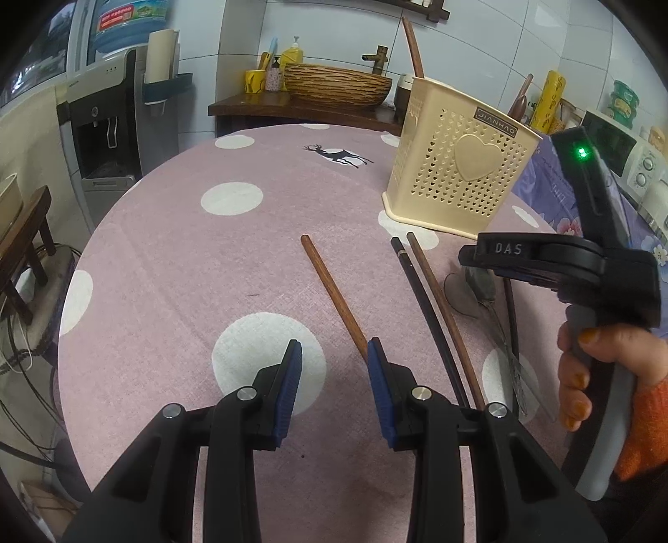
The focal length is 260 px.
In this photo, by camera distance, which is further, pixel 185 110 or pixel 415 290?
pixel 185 110

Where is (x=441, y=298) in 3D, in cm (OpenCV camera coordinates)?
(8.9, 1.5, 19.9)

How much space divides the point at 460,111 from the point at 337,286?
0.627 feet

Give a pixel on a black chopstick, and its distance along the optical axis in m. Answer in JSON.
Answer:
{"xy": [430, 318], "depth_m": 0.184}

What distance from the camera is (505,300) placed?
22.0 cm

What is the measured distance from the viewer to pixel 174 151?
0.747 metres

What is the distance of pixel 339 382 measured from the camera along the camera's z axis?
0.144m

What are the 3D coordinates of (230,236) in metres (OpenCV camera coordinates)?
(-0.091, -0.038, 0.210)

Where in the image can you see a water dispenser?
(105, 125)

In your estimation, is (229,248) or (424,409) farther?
(229,248)

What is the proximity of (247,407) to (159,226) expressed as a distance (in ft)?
0.717

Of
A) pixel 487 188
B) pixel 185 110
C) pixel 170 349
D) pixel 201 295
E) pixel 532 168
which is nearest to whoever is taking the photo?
pixel 170 349

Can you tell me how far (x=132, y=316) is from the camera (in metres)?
0.140

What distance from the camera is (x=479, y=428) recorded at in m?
0.061

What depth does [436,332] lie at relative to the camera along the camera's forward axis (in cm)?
17.7

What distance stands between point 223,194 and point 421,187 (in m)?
0.214

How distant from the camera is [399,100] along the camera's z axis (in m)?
0.638

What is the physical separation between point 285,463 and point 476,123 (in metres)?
0.296

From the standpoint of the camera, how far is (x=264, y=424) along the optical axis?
0.065 meters

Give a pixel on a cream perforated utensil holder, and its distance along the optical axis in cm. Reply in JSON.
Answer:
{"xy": [459, 167], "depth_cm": 21.6}

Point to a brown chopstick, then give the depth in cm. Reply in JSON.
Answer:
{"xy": [334, 299], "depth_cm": 18.3}
